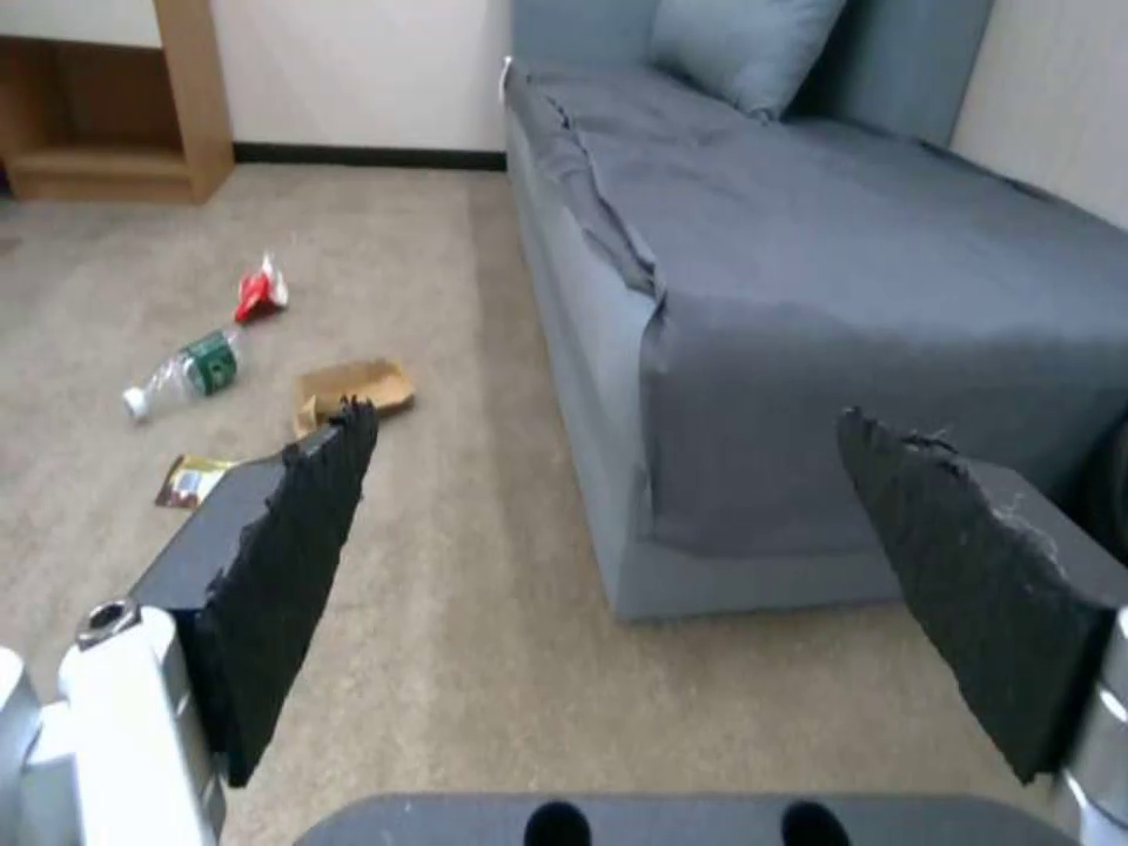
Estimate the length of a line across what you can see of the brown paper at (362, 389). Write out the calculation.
Real size ≈ 16.8 cm
Edges: (296, 406), (407, 378)
Size in the image = √((407 - 296)² + (406 - 378)²) = 114 px
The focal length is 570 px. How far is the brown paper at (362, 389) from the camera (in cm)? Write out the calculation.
Distance = focal length × real size / size in the image = 570 × 16.8 / 114 = 84.0 cm
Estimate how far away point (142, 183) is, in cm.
141.5
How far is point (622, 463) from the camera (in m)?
0.58
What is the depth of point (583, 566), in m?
0.73
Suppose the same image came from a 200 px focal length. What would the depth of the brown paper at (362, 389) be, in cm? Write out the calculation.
Distance = focal length × real size / size in the image = 200 × 16.8 / 114 = 29.5 cm
